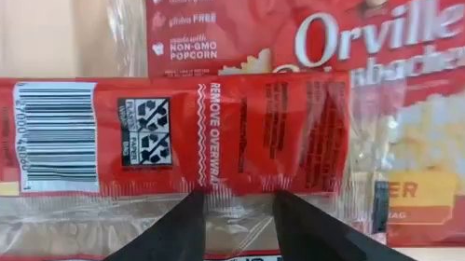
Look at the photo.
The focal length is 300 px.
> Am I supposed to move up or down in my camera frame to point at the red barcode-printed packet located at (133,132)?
up
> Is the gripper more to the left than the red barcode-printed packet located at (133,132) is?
no
